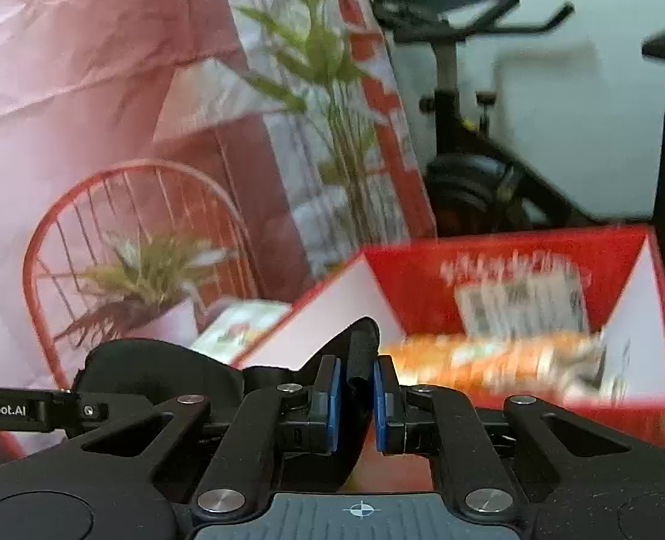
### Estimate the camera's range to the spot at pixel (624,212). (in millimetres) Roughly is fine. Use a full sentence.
The camera sees the spot at pixel (624,212) at a depth of 1109 millimetres.

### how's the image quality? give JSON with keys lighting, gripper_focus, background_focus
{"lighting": "even indoor light, a bit dim", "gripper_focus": "sharp", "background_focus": "soft and blurry"}

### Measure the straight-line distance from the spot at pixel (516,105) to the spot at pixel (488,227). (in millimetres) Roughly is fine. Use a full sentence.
In the real scene, the spot at pixel (516,105) and the spot at pixel (488,227) are separated by 423 millimetres, point to point.

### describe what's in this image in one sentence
A black two-jaw gripper with blue-edged fingertips is at a soft black item in front of an open red box holding an orange package, with a printed sheet showing a chair and plants and an exercise bike behind.

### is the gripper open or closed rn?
Nearly closed, small gap between the fingertips

